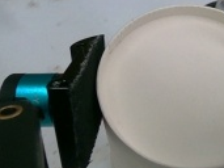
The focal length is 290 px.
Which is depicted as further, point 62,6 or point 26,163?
point 62,6

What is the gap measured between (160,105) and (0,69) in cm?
33.2

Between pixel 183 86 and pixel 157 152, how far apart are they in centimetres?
2.3

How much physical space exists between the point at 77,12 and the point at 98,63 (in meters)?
0.359

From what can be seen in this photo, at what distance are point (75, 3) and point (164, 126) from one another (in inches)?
15.91

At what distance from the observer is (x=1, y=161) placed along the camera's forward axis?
60mm

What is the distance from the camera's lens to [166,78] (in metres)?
0.091

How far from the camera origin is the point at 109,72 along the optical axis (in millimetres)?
96

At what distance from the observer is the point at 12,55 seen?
395 mm

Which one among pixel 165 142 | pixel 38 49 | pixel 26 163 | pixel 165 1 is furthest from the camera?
pixel 165 1

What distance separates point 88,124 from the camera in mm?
92

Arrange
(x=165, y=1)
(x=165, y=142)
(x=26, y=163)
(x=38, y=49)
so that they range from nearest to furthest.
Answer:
(x=26, y=163) < (x=165, y=142) < (x=38, y=49) < (x=165, y=1)

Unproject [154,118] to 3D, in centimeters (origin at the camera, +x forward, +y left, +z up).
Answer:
(8.6, -1.3, -1.0)

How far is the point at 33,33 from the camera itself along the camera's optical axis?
1.375 ft

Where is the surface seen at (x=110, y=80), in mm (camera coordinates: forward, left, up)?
(95, 0, 1)

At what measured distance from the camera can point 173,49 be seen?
9.6 centimetres

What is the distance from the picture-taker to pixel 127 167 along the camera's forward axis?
3.79 inches

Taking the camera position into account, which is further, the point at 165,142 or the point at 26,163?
the point at 165,142

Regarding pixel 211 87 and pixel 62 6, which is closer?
pixel 211 87

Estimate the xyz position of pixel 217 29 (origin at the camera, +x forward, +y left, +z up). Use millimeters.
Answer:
(97, -38, 20)

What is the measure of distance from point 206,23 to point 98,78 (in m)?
0.043

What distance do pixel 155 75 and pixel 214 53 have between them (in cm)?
2.2

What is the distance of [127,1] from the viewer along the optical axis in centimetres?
45.3
